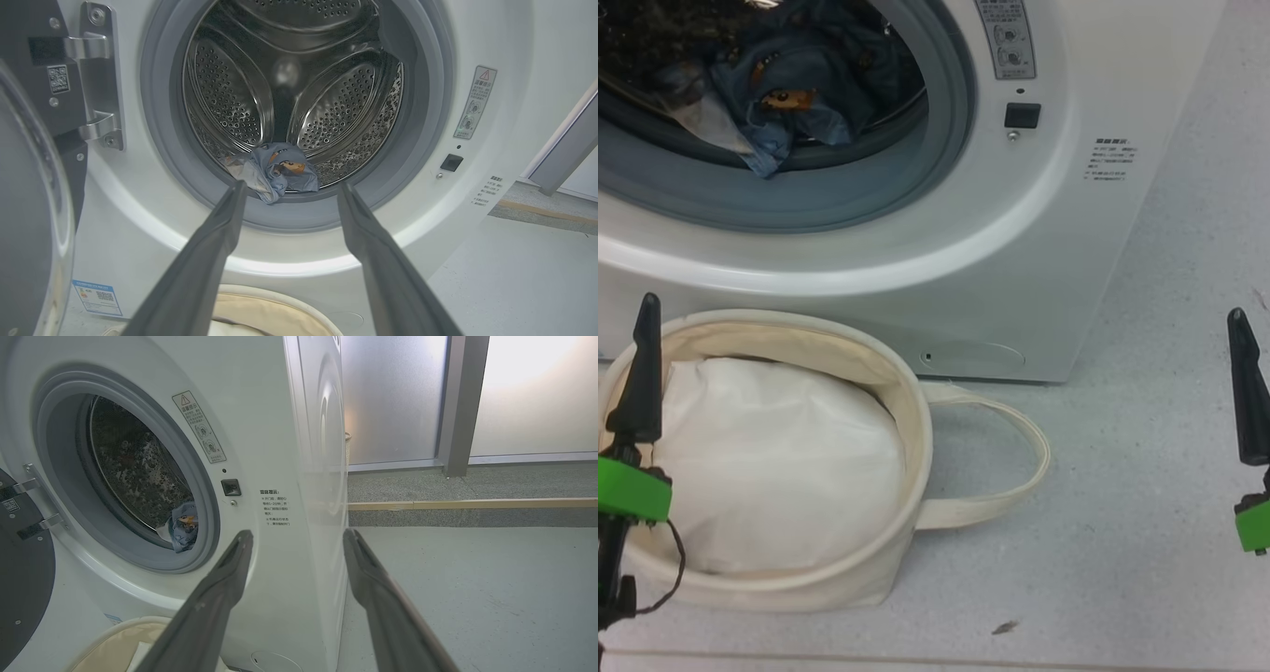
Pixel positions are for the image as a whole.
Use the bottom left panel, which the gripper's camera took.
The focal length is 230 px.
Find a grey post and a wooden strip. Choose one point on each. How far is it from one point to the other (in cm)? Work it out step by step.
Grey post: at (460, 406), depth ≈ 88.8 cm
Wooden strip: at (467, 504), depth ≈ 84.7 cm
Difference in the image plane ≈ 38.9 cm
Depth difference = 88.8 - 84.7 = 4.1 cm
Total distance = sqrt(difference in the image plane^2 + depth difference^2) = sqrt(38.9^2 + 4.1^2) = 39.1 cm
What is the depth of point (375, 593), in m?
0.078
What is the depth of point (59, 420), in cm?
33.9
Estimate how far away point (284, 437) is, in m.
0.231
